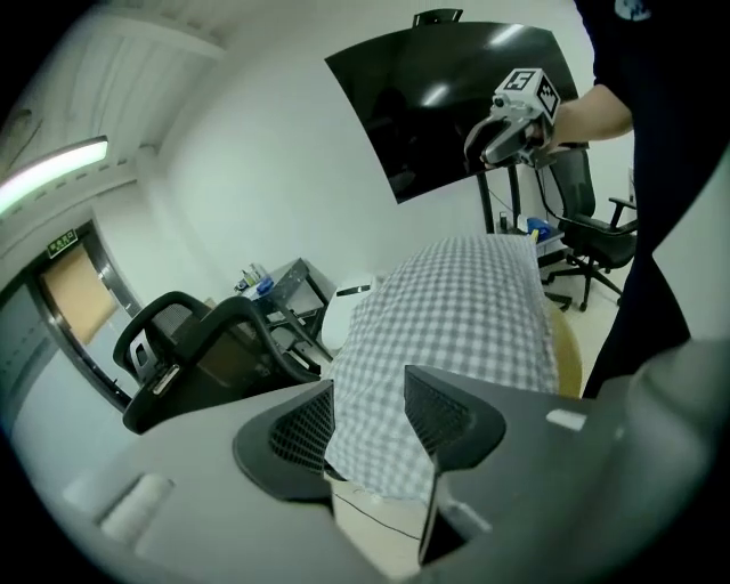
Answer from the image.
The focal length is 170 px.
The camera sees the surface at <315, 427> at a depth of 2.7 inches.
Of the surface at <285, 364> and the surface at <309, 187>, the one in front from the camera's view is the surface at <285, 364>.
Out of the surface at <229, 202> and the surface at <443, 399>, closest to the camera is the surface at <443, 399>.
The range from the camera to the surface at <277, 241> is 52.4 inches.
